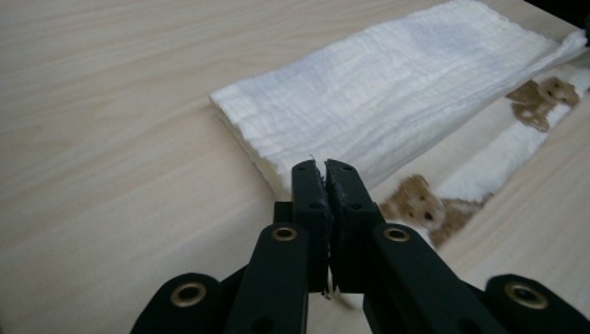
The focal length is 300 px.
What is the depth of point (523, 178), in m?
0.19
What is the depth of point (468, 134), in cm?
20.7
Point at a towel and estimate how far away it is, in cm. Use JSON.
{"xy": [359, 106], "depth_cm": 20.4}
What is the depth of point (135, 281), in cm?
13.7
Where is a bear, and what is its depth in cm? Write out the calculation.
Pixel: (412, 206)
Endpoints: (400, 185), (465, 222)
Apparent size = √((465 − 400)² + (222 − 185)²) = 75 px
Physical size ≈ 4.1 cm
Depth = focal length × physical size ÷ apparent size = 300 × 4.1 ÷ 75 = 16.4 cm
